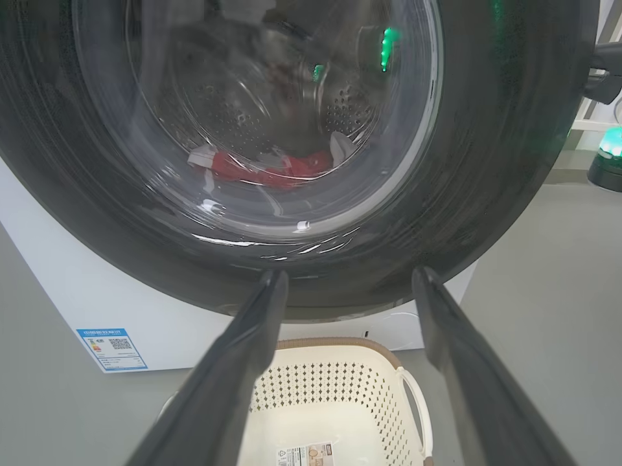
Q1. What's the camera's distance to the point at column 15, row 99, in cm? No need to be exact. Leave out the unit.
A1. 28

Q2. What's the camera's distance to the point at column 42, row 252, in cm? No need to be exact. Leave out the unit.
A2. 41

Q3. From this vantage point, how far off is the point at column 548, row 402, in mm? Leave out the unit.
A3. 504

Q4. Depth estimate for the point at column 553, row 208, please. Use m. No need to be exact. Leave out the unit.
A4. 1.10

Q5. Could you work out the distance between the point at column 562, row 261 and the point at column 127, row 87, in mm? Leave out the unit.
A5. 1077

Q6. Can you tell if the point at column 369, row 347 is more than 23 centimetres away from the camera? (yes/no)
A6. Yes

